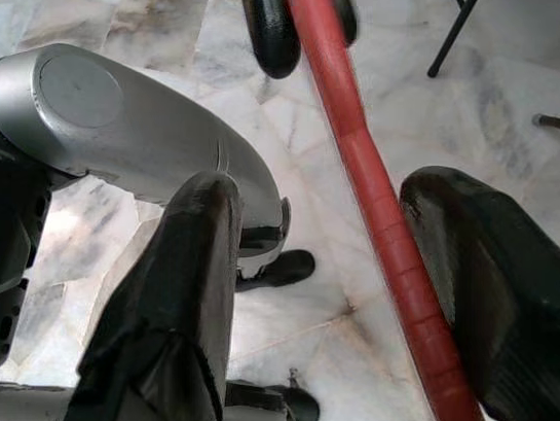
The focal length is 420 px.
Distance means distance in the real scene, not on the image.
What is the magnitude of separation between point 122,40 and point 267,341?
29.88 inches

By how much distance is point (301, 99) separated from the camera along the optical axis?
33.59 inches

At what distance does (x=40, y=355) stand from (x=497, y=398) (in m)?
0.89

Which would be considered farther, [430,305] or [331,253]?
[331,253]

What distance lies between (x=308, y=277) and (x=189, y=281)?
701mm

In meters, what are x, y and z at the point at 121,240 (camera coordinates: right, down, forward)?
(-0.315, 0.059, 0.828)

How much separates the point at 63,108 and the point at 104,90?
0.03 meters

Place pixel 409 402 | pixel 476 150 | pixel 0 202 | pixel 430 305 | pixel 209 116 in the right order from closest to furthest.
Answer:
1. pixel 430 305
2. pixel 0 202
3. pixel 209 116
4. pixel 409 402
5. pixel 476 150

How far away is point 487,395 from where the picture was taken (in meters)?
0.06

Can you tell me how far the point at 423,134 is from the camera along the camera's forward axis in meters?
0.85

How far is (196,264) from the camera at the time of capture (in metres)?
0.06

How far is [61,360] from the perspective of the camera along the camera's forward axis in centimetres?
76.2

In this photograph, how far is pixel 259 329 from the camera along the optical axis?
2.383 ft

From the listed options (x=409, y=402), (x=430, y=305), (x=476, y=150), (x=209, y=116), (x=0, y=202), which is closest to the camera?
(x=430, y=305)

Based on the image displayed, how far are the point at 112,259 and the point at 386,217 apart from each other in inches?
32.14

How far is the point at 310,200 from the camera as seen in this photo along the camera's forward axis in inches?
31.01

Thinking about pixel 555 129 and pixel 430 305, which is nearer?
pixel 430 305

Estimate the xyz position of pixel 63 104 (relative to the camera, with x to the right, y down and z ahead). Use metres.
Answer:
(-0.124, -0.061, 0.240)

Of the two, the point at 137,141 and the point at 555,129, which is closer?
the point at 137,141

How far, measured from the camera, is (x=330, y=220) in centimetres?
76.2

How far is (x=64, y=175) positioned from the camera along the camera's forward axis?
10.48 inches

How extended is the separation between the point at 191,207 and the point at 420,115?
87.3 cm

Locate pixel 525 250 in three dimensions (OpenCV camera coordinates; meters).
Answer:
(0.037, 0.006, 0.061)
